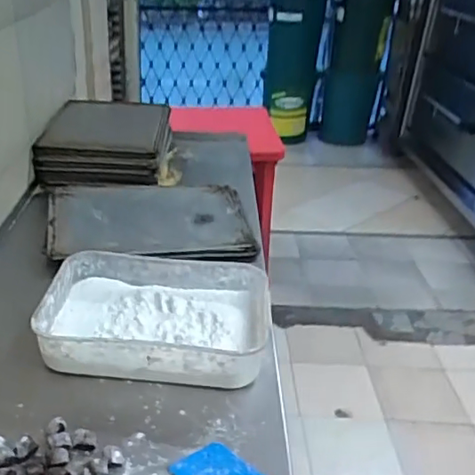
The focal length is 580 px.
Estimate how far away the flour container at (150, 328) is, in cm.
104.5
